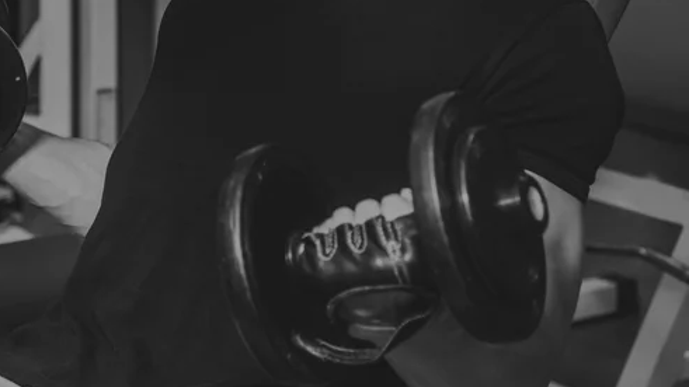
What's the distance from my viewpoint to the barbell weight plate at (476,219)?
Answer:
Maybe 168 cm.
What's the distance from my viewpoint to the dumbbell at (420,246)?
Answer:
Maybe 177 cm.
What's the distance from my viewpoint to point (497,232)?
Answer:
Maybe 171 cm.
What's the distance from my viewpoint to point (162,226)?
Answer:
Maybe 222 cm.
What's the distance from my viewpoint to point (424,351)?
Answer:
Maybe 198 cm.
